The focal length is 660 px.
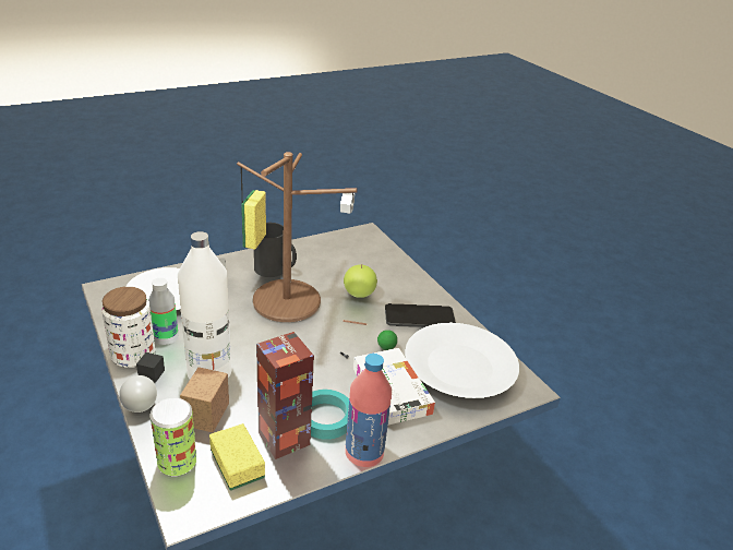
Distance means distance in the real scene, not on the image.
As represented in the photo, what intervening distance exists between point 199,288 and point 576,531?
1.590 meters

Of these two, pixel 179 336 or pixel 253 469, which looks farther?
pixel 179 336

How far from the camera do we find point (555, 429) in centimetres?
250.7

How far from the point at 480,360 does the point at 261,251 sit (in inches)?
22.17

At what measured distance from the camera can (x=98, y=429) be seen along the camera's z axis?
2317 mm

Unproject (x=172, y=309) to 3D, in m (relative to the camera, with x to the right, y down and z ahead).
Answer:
(-0.394, 0.070, 1.333)

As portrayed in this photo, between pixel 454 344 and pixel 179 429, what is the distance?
634 mm

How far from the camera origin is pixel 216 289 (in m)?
1.163

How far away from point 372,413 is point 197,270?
387 mm

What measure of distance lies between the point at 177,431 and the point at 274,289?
21.61 inches

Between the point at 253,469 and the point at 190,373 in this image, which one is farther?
the point at 190,373

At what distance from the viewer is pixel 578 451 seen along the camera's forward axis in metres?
2.427

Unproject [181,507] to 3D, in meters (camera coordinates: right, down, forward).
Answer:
(-0.294, 0.371, 1.044)

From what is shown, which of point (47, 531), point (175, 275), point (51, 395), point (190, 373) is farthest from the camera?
point (51, 395)

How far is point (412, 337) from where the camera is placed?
55.51 inches

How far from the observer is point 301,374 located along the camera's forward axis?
106.5 centimetres

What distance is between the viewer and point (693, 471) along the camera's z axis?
2392mm

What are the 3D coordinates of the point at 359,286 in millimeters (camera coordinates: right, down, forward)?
(-16, 26, 1513)

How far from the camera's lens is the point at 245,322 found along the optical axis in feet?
4.746

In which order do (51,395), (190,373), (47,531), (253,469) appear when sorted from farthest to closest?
(51,395) → (47,531) → (190,373) → (253,469)

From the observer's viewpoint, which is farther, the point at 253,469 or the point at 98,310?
the point at 98,310

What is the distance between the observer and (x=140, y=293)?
126.8 cm

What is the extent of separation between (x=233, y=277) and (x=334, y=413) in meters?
0.497
